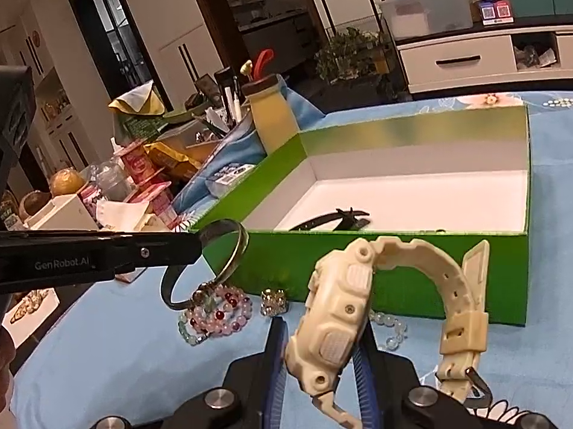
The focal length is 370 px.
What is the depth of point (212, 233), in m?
0.217
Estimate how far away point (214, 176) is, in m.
0.561
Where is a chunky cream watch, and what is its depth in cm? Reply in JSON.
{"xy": [339, 288], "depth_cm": 10.2}
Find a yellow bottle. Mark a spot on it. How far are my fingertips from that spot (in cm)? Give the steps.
Where the fingertips would meet: at (326, 335), depth ≈ 12.9 cm
Yellow bottle: at (275, 125), depth ≈ 59.4 cm
Forward = object depth - fingertip depth = 59.4 - 12.9 = 46.5 cm
Right of the fingertips ≈ -7.9 cm
Down from the fingertips ≈ -21.5 cm
Total distance = √(forward² + right² + down²) = √(46.5² + (-7.9)² + (-21.5)²) = 51.8 cm
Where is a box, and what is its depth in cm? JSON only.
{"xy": [447, 179], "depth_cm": 37.9}
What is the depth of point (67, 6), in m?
2.762
